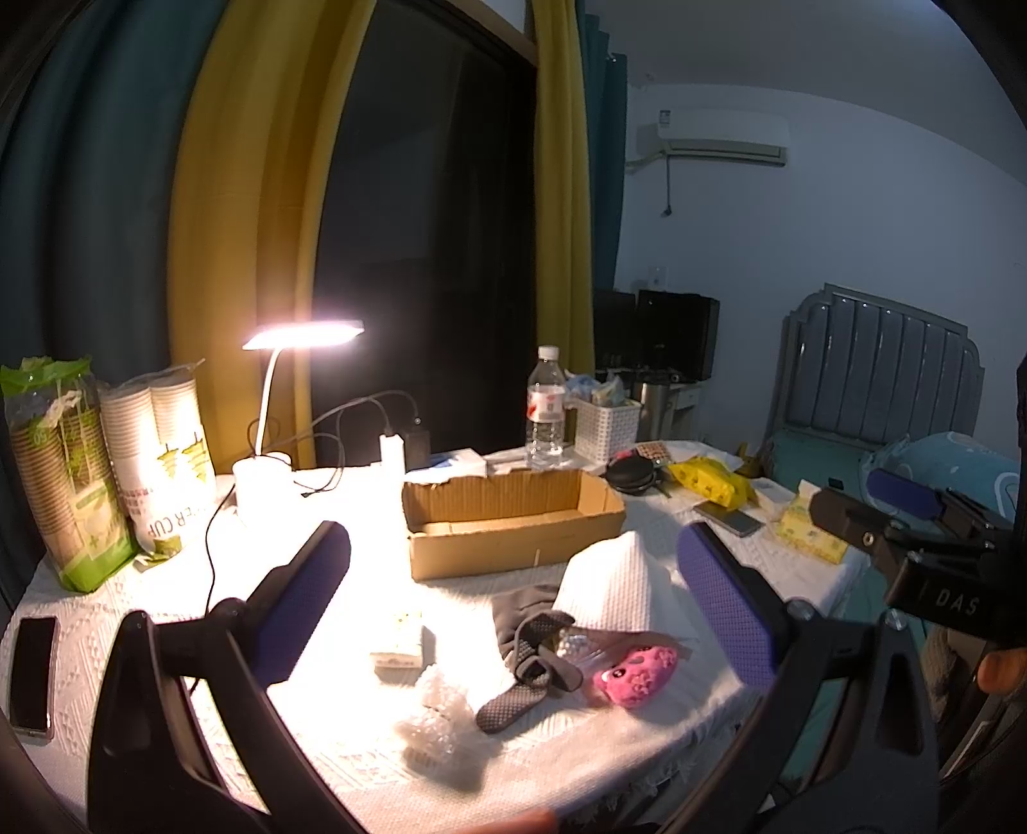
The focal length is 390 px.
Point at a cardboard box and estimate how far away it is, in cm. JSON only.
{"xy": [515, 534], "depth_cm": 40.7}
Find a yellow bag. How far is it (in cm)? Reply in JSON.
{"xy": [704, 476], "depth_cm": 59.4}
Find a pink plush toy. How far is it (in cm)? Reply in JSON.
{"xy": [643, 673], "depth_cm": 25.2}
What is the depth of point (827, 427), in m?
1.708
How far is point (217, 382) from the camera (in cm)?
52.3
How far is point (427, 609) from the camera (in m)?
0.360
